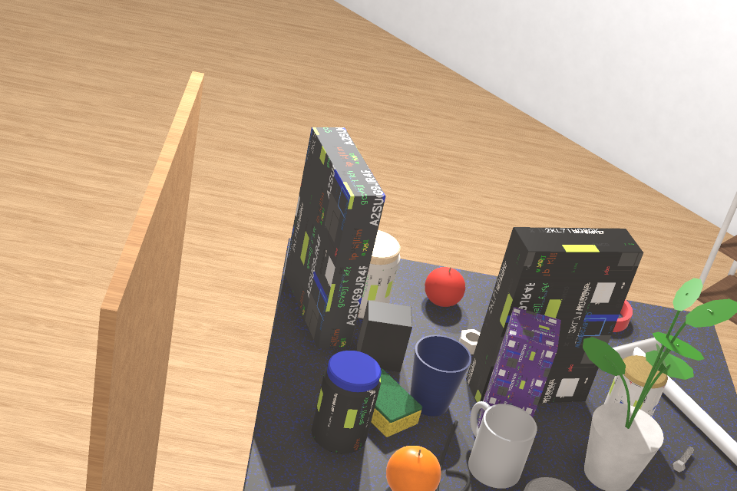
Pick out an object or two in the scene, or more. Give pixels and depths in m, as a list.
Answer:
- box (333, 235): 1.772 m

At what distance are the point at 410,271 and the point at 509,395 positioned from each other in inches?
17.10

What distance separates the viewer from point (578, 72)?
4.592 meters

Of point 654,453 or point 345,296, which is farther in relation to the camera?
point 345,296

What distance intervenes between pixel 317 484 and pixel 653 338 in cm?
70.0

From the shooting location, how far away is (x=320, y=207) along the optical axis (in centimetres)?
182.2

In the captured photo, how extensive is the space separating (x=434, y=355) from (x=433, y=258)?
80.07 inches

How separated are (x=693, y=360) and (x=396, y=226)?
6.524 ft

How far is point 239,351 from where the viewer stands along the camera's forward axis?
10.703 feet

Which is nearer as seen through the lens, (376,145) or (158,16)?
(376,145)

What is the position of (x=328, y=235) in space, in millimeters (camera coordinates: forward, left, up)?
(1791, 60, 15)

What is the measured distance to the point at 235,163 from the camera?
4.079 metres

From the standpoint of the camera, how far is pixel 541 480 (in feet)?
5.441

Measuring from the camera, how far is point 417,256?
150.26 inches

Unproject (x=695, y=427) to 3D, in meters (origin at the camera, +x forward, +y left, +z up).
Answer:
(1.876, -0.520, -0.290)

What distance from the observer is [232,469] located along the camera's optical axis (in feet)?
9.490

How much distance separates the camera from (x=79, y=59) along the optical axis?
448.3 cm

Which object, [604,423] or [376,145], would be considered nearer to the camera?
[604,423]
